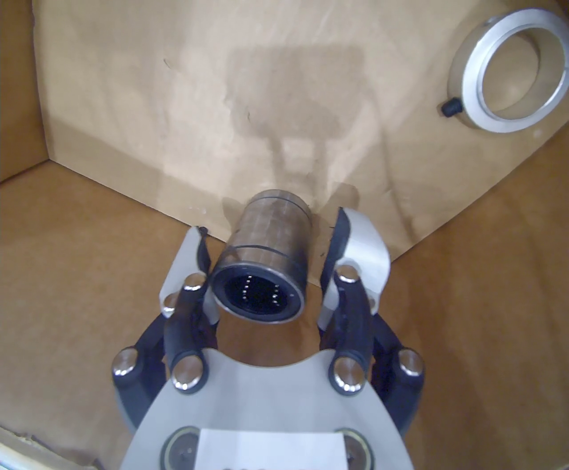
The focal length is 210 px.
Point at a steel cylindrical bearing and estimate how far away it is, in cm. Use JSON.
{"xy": [266, 258], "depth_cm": 9.7}
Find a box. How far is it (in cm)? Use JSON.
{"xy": [134, 89], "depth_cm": 11.8}
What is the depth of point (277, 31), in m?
0.092
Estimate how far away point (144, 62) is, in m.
0.108
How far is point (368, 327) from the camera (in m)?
0.069
